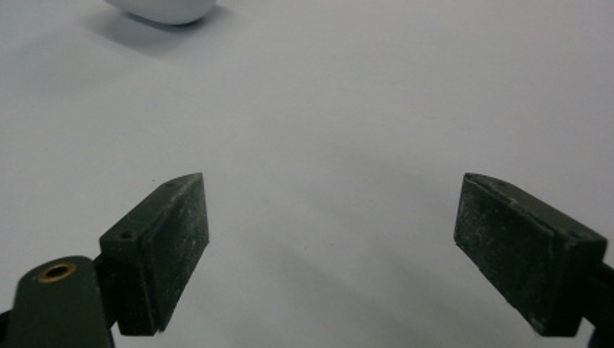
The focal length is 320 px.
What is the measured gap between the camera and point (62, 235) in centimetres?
14.5

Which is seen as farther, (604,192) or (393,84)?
(393,84)

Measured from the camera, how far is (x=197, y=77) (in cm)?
21.8

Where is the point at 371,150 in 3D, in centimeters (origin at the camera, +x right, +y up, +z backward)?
(3.3, 1.2, -16.2)

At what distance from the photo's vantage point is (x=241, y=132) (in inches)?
7.04

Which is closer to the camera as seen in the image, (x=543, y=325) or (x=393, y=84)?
(x=543, y=325)

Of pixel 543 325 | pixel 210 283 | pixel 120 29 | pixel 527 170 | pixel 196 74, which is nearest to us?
pixel 543 325

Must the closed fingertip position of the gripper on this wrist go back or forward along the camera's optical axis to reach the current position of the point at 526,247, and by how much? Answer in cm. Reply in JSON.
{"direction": "back", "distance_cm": 4.1}

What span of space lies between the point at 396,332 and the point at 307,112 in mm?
122

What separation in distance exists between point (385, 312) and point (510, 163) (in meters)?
0.096

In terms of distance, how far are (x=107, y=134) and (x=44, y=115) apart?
0.059 meters

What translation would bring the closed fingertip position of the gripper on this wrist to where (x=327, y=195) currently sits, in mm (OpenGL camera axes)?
(1, -3, -35)

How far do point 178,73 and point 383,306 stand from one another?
0.660 ft

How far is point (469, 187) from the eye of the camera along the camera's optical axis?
9.0 cm

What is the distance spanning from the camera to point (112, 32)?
0.905ft

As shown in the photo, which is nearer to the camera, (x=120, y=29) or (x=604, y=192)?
(x=604, y=192)

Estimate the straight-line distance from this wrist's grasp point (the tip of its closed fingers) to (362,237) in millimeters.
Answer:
32

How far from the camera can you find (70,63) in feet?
0.815

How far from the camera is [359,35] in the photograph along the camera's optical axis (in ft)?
0.769

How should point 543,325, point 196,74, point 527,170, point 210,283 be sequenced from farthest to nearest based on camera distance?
point 196,74
point 527,170
point 210,283
point 543,325

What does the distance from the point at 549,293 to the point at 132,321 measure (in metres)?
0.089

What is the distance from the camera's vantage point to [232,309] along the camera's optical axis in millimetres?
118

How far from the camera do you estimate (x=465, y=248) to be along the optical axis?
9.2 centimetres

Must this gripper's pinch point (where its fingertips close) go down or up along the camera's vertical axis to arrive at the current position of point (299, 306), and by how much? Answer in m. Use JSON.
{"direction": "down", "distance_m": 0.043}

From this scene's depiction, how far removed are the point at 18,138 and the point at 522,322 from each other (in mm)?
277

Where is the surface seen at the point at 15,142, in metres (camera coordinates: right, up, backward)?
(-0.178, 0.019, -0.191)

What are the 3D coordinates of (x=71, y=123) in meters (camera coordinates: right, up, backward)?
(-0.149, 0.031, -0.198)
